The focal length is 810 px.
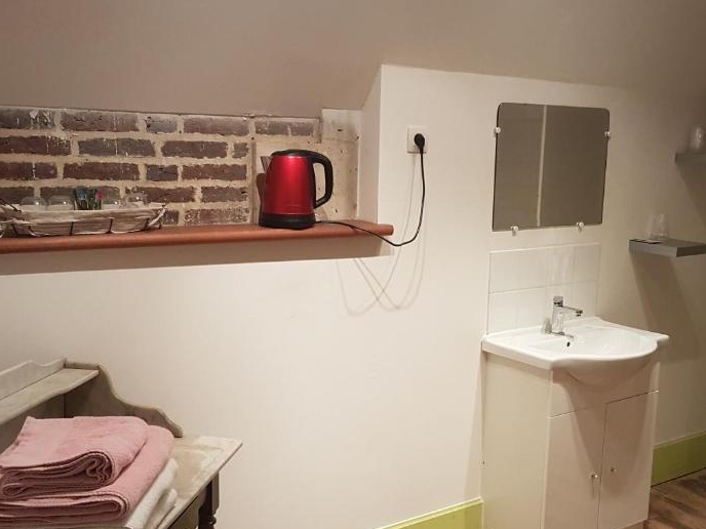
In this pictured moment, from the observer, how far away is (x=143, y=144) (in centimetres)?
229

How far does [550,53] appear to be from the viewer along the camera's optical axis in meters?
2.87

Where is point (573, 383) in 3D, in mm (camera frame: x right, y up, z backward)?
(740, -402, -2695)

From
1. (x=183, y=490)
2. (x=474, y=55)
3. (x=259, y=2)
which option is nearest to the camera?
(x=183, y=490)

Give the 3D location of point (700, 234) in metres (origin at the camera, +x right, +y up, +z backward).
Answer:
(1.54, 0.13, -3.58)

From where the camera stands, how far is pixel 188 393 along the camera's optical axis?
2322mm

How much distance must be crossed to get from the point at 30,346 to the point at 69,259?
9.3 inches

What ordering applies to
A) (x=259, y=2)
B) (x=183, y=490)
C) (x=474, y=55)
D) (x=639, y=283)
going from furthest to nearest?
(x=639, y=283)
(x=474, y=55)
(x=259, y=2)
(x=183, y=490)

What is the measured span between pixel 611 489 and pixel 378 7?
1859 mm

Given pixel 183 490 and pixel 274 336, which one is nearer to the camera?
pixel 183 490

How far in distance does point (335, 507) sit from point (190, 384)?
695 mm

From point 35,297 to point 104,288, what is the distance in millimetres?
172

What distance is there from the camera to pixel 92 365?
206 centimetres

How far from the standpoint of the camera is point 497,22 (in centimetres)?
263

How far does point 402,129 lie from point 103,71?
0.95 m

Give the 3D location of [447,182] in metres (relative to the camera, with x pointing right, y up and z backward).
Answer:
(0.32, 0.27, -2.77)

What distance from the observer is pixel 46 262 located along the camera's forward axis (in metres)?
2.08

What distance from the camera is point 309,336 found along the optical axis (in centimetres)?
253

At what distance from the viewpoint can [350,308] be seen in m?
2.61

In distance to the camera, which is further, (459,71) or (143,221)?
(459,71)

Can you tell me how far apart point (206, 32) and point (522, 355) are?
1.43 m

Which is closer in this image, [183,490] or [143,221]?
[183,490]

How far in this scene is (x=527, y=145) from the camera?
296 cm
